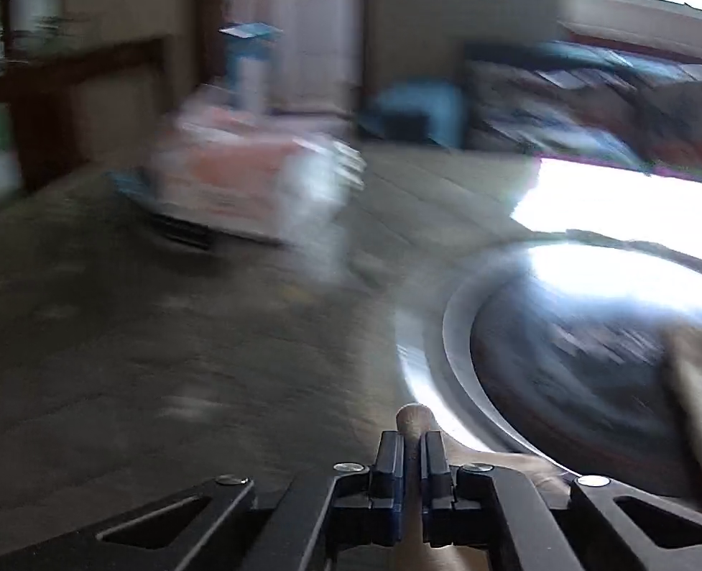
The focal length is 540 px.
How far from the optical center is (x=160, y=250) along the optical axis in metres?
0.382

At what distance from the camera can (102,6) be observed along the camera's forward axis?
2149 millimetres

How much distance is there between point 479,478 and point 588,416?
0.147 metres

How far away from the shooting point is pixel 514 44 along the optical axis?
5.935 feet

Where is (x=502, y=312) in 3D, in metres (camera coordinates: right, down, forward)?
(0.088, 0.015, 0.303)

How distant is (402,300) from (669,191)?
1.216ft

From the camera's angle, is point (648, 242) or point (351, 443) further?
point (648, 242)

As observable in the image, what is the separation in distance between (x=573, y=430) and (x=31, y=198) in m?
0.585

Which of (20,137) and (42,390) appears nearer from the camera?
(42,390)

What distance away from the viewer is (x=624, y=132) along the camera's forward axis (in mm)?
1689

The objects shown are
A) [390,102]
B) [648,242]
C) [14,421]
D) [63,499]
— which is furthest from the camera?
[390,102]

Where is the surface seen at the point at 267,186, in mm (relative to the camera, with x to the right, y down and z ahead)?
(-60, -71, 376)

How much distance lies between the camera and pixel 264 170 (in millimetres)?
378

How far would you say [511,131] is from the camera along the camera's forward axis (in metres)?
1.611

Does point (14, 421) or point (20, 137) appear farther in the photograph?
point (20, 137)

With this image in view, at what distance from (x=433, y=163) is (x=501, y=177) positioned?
0.076 m

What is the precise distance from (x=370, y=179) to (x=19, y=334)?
0.335 metres

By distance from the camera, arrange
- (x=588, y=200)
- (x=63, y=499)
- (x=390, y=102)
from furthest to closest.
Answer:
1. (x=390, y=102)
2. (x=588, y=200)
3. (x=63, y=499)

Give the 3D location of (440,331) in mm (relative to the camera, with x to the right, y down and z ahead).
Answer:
(48, 25, 287)

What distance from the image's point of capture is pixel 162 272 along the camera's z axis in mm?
353

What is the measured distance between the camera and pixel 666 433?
0.210 m

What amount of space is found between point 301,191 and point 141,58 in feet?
7.018

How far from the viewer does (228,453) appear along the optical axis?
0.212 m
